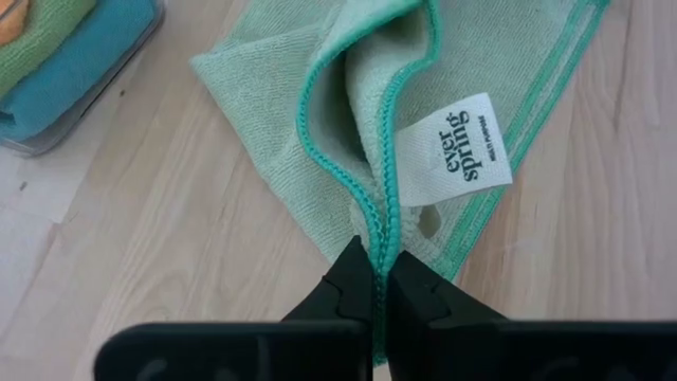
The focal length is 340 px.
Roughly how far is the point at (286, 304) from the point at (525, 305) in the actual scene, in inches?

around 4.9 in

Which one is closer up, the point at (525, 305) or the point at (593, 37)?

the point at (525, 305)

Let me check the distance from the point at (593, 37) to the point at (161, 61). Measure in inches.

around 11.0 in

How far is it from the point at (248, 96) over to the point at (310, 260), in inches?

around 4.2 in

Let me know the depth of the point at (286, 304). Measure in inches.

around 7.3 in

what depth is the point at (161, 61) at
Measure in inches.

around 9.1 in

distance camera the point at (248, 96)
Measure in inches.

around 8.3 in

